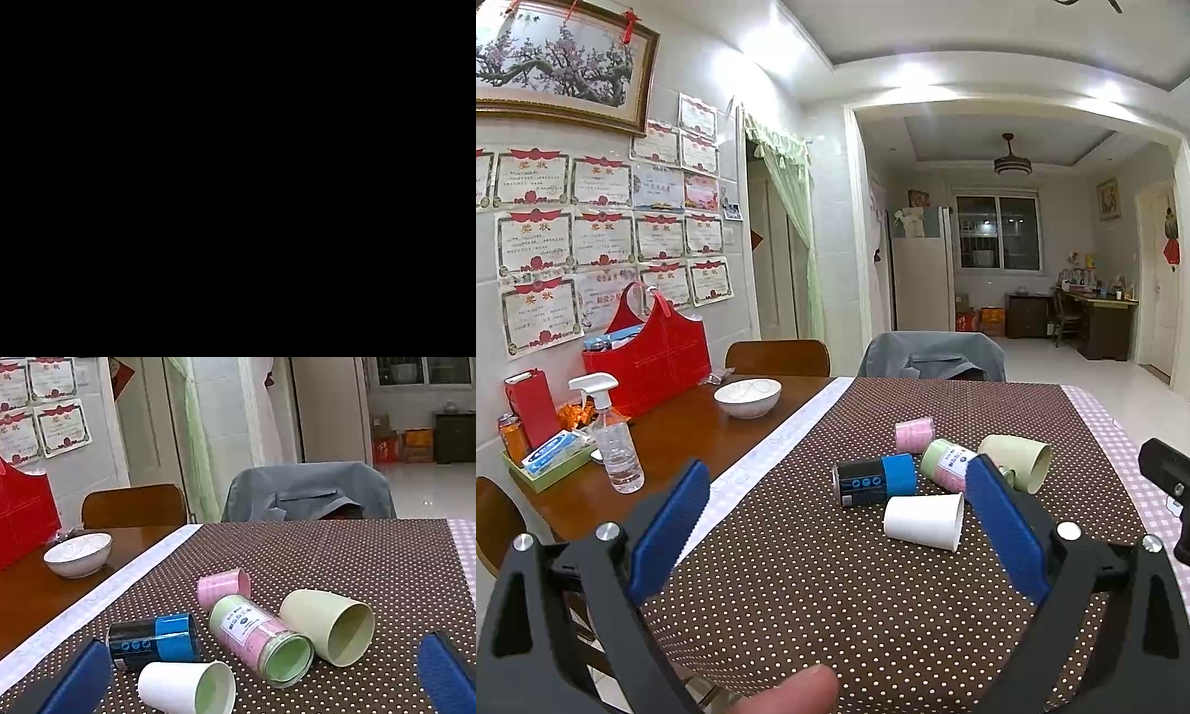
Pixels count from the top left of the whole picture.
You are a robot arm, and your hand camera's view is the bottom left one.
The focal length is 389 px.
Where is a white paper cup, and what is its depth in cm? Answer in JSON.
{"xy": [187, 693], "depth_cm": 33.4}
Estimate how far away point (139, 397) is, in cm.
240.8
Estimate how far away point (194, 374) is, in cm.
240.2
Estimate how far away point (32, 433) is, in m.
1.215
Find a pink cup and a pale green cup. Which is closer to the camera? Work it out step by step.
Pink cup: at (223, 585), depth ≈ 55.5 cm
Pale green cup: at (329, 625), depth ≈ 39.8 cm
Compare the depths: 39.8 < 55.5
Answer: pale green cup
